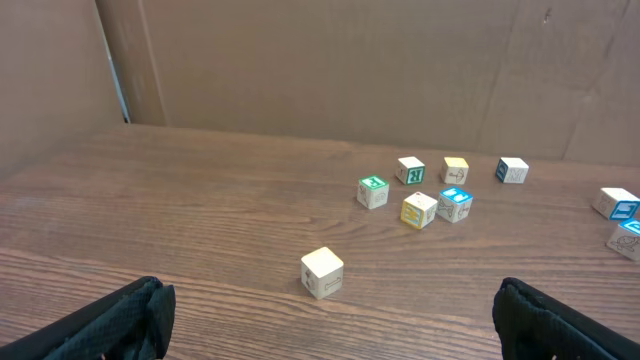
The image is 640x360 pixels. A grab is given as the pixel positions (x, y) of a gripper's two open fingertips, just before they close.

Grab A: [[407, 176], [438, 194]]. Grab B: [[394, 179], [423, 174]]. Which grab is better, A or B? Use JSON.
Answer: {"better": "B", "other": "finger_hits_object"}

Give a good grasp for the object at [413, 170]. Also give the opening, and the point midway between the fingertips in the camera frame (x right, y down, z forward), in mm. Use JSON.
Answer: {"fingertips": [[394, 167], [424, 187]], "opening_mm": 69, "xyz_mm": [132, -7, 493]}

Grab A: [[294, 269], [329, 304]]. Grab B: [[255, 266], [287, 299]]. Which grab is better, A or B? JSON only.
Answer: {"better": "A", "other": "misses"}

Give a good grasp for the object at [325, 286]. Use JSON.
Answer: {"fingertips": [[296, 261], [347, 303]]}

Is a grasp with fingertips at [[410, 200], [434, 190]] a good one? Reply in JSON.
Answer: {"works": false, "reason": "misses"}

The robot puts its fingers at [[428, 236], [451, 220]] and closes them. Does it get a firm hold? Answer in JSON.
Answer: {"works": false, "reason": "misses"}

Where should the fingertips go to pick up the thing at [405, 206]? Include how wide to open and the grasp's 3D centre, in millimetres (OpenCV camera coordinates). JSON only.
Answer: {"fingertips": [[392, 208], [442, 229]], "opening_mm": 67, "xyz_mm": [117, 45, 401]}

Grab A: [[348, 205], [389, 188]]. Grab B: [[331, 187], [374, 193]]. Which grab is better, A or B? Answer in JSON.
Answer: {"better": "A", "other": "finger_hits_object"}

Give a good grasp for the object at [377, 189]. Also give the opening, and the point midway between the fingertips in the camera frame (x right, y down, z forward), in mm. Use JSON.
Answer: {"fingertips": [[349, 195], [394, 200]], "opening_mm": 60, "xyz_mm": [68, 22, 439]}

